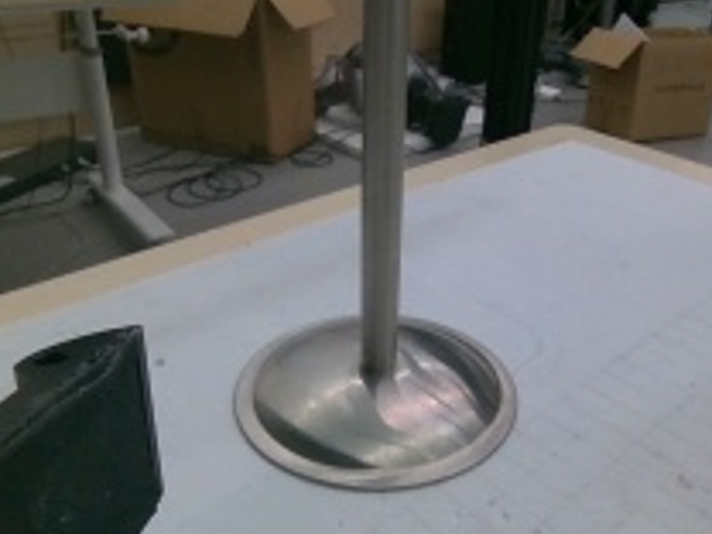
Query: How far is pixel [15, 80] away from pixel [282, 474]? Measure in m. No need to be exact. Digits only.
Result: 1.8
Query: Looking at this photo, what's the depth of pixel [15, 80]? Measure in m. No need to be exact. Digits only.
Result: 1.9
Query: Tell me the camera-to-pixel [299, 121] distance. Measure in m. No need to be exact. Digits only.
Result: 2.6
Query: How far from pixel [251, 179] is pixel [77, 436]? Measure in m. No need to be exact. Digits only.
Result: 2.4
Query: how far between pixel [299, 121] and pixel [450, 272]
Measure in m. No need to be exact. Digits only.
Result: 2.2
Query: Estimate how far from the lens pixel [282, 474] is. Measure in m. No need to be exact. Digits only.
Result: 0.3
